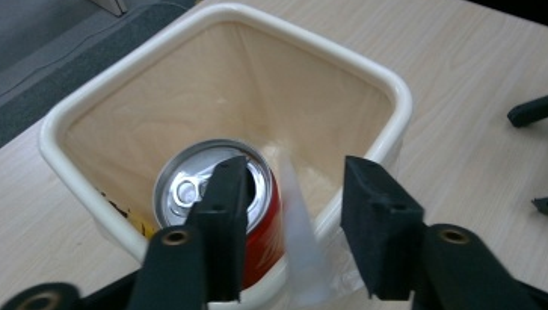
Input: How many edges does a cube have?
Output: Twelve edges
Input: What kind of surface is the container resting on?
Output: A light wood-grain tabletop
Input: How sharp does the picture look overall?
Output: It is a little soft, with the gripper parts closest to the camera looking blurry.
Input: From this vantage point, how far off is the can at (186, 173)? (Unit: inches) Leave out the unit.
Output: 5.8
Input: Depth reading at the surface at (153, 23)? (Unit: inches) Leave out the unit.
Output: 58.8
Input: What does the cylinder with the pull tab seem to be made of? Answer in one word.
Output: Metal
